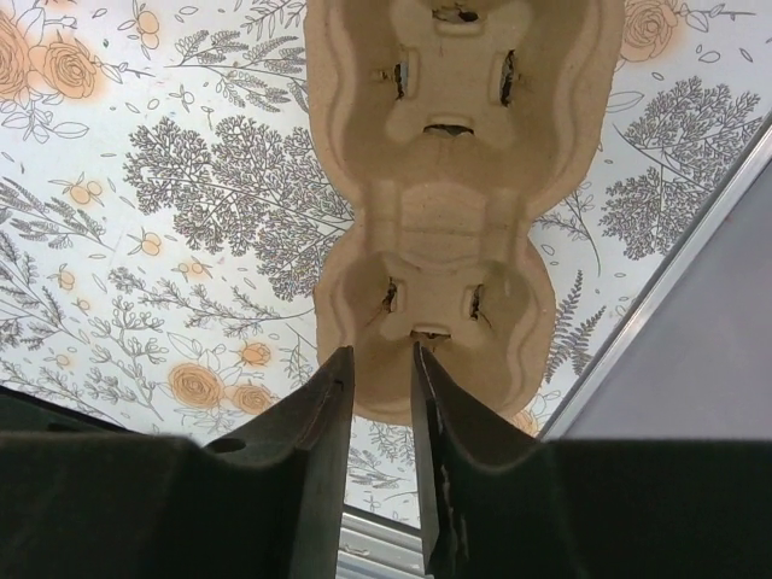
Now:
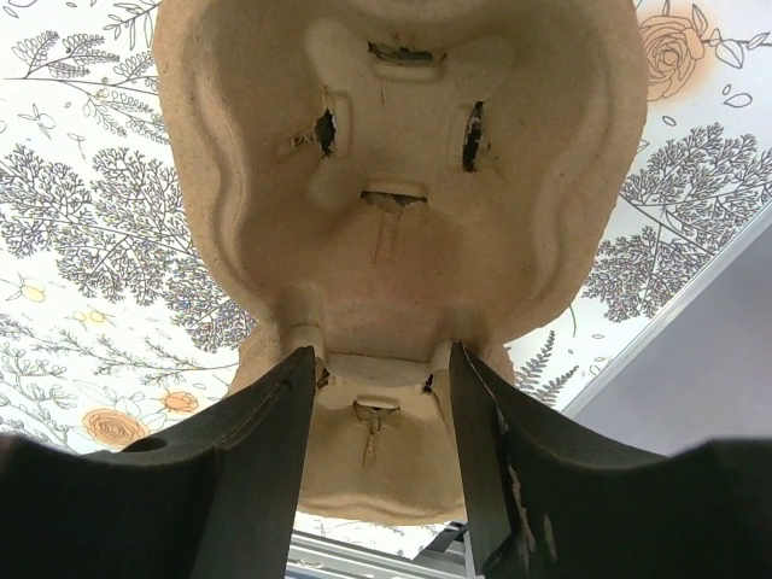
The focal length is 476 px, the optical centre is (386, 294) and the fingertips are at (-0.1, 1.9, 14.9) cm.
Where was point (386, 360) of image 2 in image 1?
[447, 235]
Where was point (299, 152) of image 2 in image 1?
[384, 83]
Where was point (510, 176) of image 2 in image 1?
[536, 86]
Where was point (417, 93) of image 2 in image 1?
[467, 45]
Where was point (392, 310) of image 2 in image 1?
[452, 190]
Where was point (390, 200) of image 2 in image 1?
[445, 133]
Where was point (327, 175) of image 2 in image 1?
[399, 114]
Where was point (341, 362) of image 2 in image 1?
[412, 241]
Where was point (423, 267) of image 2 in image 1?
[474, 168]
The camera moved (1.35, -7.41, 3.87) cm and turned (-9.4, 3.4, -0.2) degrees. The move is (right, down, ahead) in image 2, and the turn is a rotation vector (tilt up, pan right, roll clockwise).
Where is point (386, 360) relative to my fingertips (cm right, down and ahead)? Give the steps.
Same point in image 1: (447, 235)
Lens distortion: small
With the camera's turn undone = (447, 235) rotated by (9.4, -3.4, 0.2) degrees = (420, 154)
Shift in y = 154 − 360 = -206 px
Pixels from centre = 154 − 294 = -140 px
Depth = (focal length × move down − pixels from centre × move ahead) ÷ shift = (476 × (-7.41) − (-140) × 3.87) ÷ (-206) = (-3527.16 − (-541.8)) ÷ (-206) = -2985.36 ÷ (-206) = 14.5 cm
Right of the camera = (x − centre x) × depth ÷ focal length = (386 − 386) × 14.5 ÷ 476 = 0.0 cm
Down from the camera = (y − centre y) × depth ÷ focal length = (360 − 294) × 14.5 ÷ 476 = 2.0 cm
From the fingertips = (right, down, depth) − fingertips = (0.0, 2.0, 14.5) − (-0.1, 1.9, 14.9) = (0.1, 0.1, -0.4) cm
Between the fingers? yes
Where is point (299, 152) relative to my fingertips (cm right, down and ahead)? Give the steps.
Same point in image 1: (384, 83)
Lens distortion: small
With the camera's turn undone = (384, 83) rotated by (9.4, -3.4, 0.2) degrees = (355, -19)
Shift in y = -19 − 152 = -171 px
Pixels from centre = -19 − 294 = -313 px
Depth = (focal length × move down − pixels from centre × move ahead) ÷ shift = (476 × (-7.41) − (-313) × 3.87) ÷ (-171) = (-3527.16 − (-1211.31)) ÷ (-171) = -2315.85 ÷ (-171) = 13.5 cm
Right of the camera = (x − centre x) × depth ÷ focal length = (299 − 386) × 13.5 ÷ 476 = -2.5 cm
Down from the camera = (y − centre y) × depth ÷ focal length = (152 − 294) × 13.5 ÷ 476 = -4.0 cm
From the fingertips = (right, down, depth) − fingertips = (-2.5, -4.0, 13.5) − (-0.1, 1.9, 14.9) = (-2.4, -5.9, -1.4) cm
Between the fingers? no
